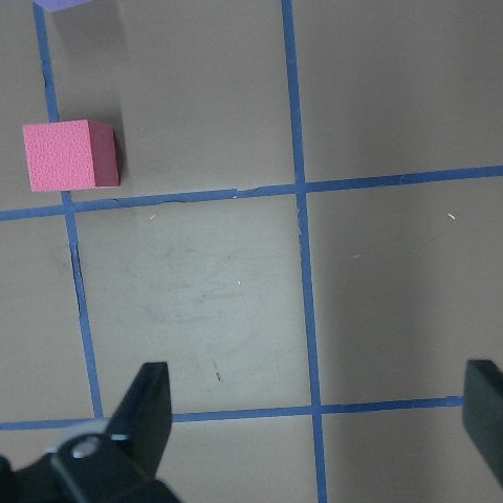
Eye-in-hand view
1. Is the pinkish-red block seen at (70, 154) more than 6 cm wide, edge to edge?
Yes
